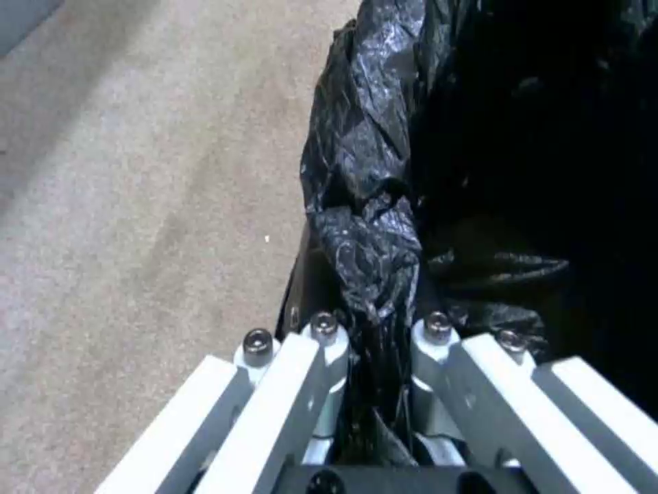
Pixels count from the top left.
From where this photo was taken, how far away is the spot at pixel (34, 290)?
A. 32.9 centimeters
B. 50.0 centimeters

A

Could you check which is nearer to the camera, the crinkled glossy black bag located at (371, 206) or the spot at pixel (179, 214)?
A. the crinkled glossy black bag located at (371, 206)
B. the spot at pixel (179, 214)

A

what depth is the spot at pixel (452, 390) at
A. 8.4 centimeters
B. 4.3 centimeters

A

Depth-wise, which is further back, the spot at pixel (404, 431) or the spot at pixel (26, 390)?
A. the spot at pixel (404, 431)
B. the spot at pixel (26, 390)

B

